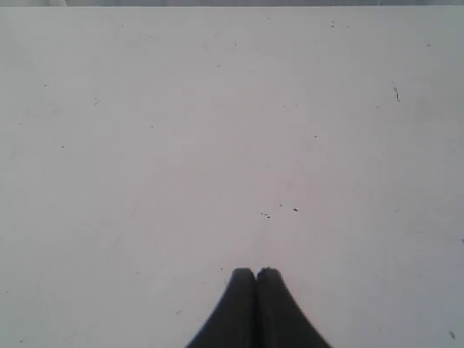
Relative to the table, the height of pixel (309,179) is zero inches.
